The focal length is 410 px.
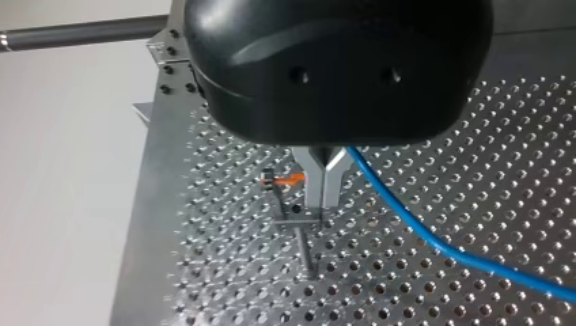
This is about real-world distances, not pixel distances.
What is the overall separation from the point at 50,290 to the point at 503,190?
0.458 meters

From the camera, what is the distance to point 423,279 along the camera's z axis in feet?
1.135

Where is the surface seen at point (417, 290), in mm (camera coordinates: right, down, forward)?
(103, 94, 342)

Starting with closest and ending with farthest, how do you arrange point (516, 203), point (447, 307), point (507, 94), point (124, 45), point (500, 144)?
point (447, 307) < point (516, 203) < point (500, 144) < point (507, 94) < point (124, 45)

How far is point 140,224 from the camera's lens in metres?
0.397

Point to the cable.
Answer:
(434, 245)

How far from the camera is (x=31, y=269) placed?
446 millimetres

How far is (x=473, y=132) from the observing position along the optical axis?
1.346 feet

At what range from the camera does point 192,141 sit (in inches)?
17.26

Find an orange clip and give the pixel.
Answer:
(287, 181)

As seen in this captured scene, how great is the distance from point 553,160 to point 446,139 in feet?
0.319

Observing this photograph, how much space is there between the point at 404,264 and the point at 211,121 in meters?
0.247

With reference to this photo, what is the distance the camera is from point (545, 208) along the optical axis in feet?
1.198

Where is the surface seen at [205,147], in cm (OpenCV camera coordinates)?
(-9.1, -3.0, 43.3)

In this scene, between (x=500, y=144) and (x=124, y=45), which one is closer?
(x=500, y=144)

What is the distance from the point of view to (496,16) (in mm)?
481

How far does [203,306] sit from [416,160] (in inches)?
9.38

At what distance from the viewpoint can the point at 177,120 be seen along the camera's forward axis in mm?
455

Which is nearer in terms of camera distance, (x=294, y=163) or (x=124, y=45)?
(x=294, y=163)
